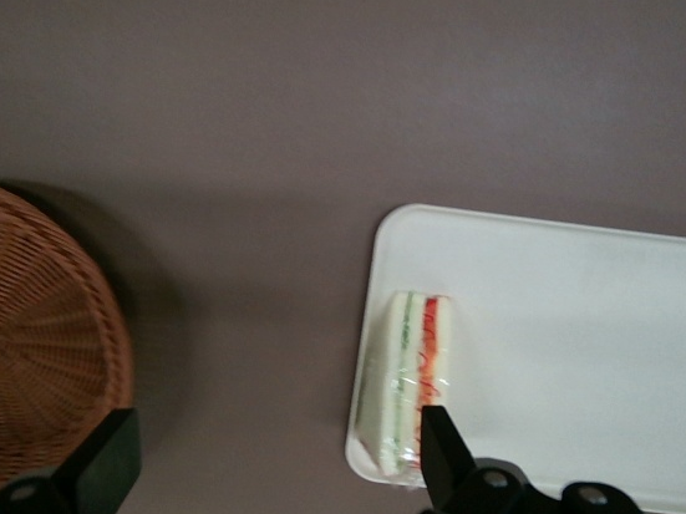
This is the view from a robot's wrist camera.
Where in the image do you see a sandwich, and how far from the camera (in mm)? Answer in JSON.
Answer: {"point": [411, 377], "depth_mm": 372}
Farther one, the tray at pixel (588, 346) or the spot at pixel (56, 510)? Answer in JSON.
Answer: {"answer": "tray at pixel (588, 346)"}
